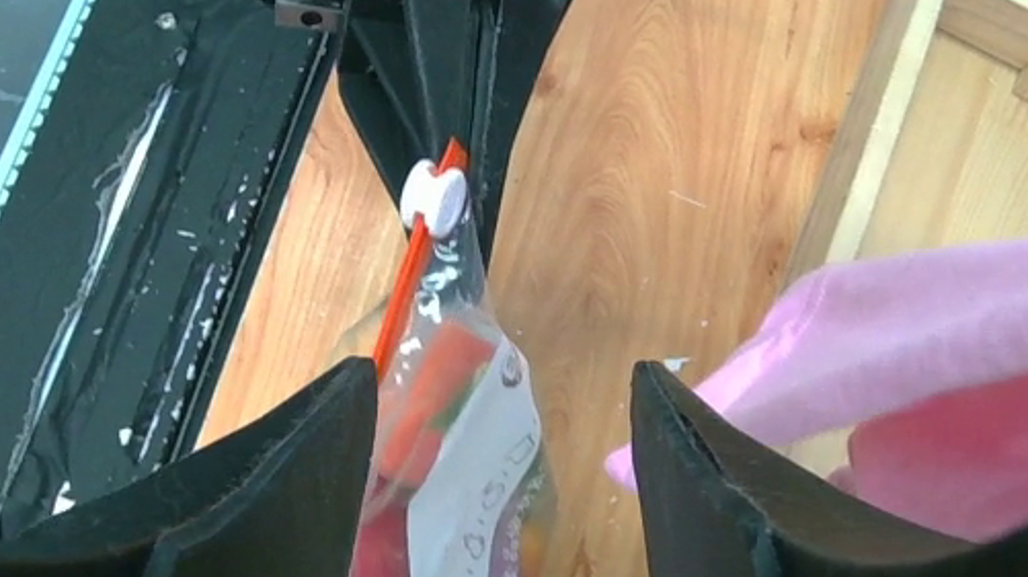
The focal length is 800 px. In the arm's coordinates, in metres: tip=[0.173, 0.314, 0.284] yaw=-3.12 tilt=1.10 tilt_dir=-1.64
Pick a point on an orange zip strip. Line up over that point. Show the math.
Orange zip strip: at (456, 159)
Spot straight below the gripper: (474, 401)
Error right in the picture ≈ -0.007 m
Error up in the picture ≈ 0.054 m
Picture right, in the arm's axes = (cos(yaw), sin(yaw)) = (cos(-3.12), sin(-3.12)) = (-1.000, -0.022)
Picture up, in the arm's axes = (-sin(yaw), cos(yaw)) = (0.022, -1.000)
Move = error right × picture right + error up × picture up = -0.007 × (-1.000, -0.022) + 0.054 × (0.022, -1.000) = (0.008, -0.054) m
Target = tip + move = (0.173, 0.314) + (0.008, -0.054) = (0.181, 0.260) m
Distance to move = √(0.008² + (-0.054)²) = 0.055 m
Already lined up (within 0.02 m)? 0.055 ≥ 0.02, so no
